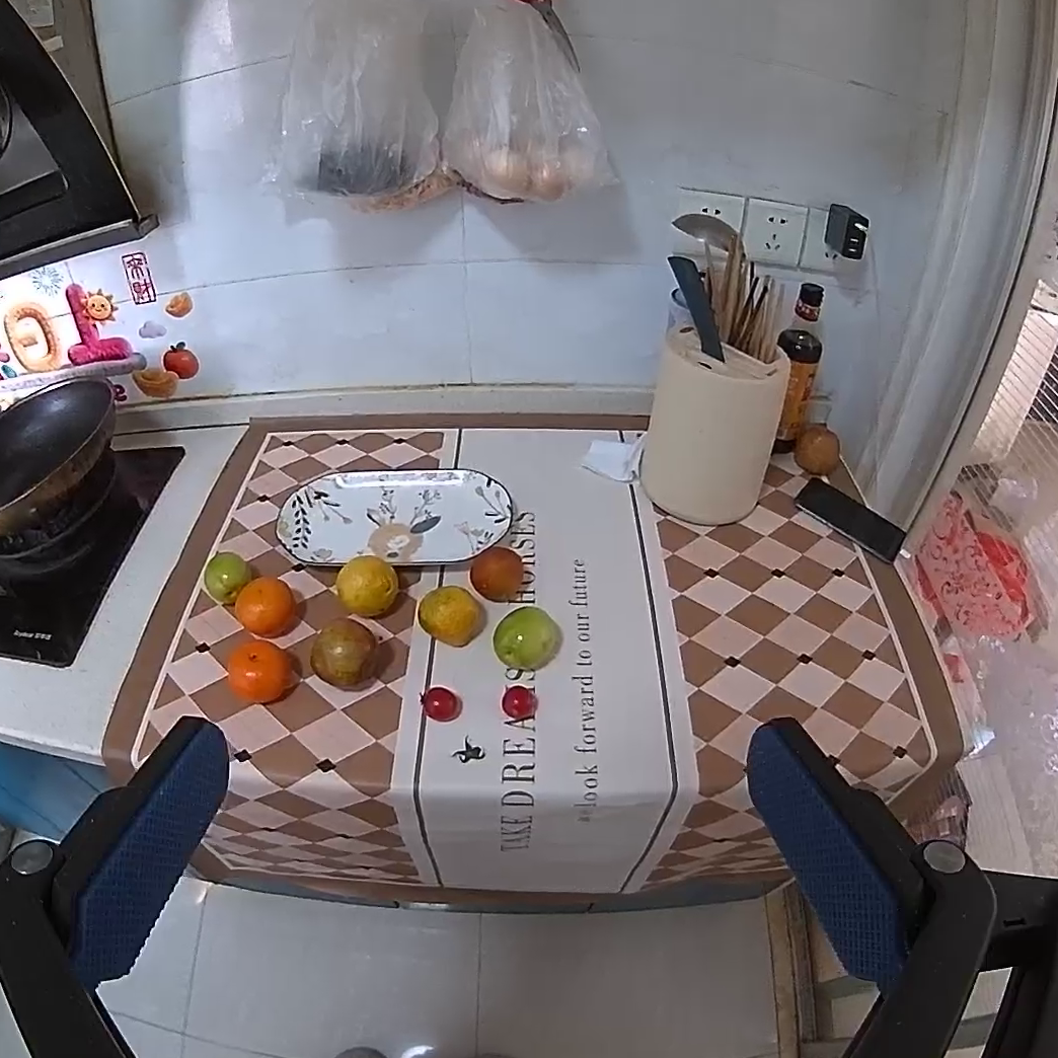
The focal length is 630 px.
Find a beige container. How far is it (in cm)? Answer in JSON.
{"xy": [713, 419], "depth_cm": 63.3}
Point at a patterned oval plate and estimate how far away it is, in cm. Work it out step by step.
Location: (421, 519)
Edges: (277, 521), (511, 516)
Apparent size = sqrt((511 - 277)^2 + (521 - 516)^2) = 234 px
True size ≈ 28.0 cm
Distance = focal length * true size / apparent size = 630 * 28.0 / 234 = 75.4 cm
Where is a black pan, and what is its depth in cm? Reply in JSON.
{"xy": [32, 451], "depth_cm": 76.4}
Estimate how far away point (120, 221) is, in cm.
60.0
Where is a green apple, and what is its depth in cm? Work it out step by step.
Location: (528, 638)
Edges: (503, 663), (550, 616)
Apparent size = sqrt((550 - 503)^2 + (663 - 616)^2) = 66 px
True size ≈ 6.3 cm
Distance = focal length * true size / apparent size = 630 * 6.3 / 66 = 60.1 cm
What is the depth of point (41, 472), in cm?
76.2
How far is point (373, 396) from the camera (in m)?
0.890
